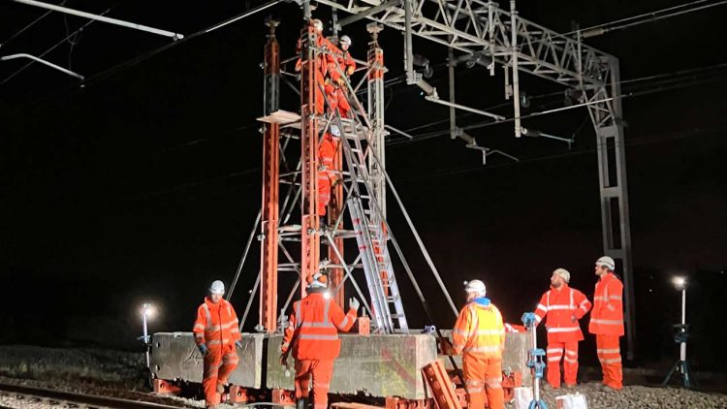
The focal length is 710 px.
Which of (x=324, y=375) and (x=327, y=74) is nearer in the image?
(x=324, y=375)

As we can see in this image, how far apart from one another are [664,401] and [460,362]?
2.94 meters

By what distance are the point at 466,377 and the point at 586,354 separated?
624 inches

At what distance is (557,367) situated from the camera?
11156 millimetres

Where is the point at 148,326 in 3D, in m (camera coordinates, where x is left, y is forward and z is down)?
(11.55, 38.19, 6.54)

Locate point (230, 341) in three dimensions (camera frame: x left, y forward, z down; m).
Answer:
(1.86, 9.89, 1.91)

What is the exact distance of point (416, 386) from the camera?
8539 millimetres

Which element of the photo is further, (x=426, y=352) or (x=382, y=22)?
(x=382, y=22)

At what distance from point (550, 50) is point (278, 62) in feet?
26.0

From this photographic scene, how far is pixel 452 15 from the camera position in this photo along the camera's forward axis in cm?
1408

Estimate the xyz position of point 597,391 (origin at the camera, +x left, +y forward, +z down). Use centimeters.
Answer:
(-354, 1073, 282)

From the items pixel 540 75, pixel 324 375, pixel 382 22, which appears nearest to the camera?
pixel 324 375

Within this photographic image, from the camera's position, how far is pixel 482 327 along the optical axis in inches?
314

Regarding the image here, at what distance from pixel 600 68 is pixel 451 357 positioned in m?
10.8

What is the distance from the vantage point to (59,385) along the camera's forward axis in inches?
560

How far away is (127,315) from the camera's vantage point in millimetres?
40312

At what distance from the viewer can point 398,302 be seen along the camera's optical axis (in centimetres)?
1148

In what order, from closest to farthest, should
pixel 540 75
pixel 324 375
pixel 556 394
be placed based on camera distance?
pixel 324 375
pixel 556 394
pixel 540 75

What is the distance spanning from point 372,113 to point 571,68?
22.2ft

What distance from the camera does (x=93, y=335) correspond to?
3538 cm

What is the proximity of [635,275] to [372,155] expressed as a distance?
55.6 feet

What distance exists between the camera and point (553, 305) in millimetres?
11039
